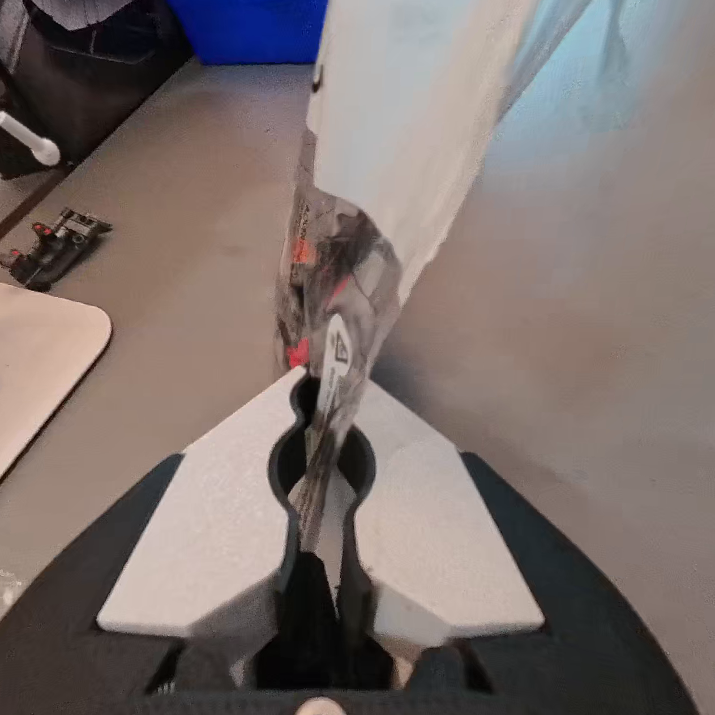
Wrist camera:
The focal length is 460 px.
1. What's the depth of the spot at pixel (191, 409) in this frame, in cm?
23.6 cm
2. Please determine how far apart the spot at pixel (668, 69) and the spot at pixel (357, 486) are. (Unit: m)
0.411 m
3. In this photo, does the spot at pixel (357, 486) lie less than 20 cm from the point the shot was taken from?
yes
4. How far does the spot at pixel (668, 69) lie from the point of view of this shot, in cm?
36.8 cm
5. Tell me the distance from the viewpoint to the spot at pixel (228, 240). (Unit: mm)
323 mm
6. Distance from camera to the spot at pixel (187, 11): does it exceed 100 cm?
no
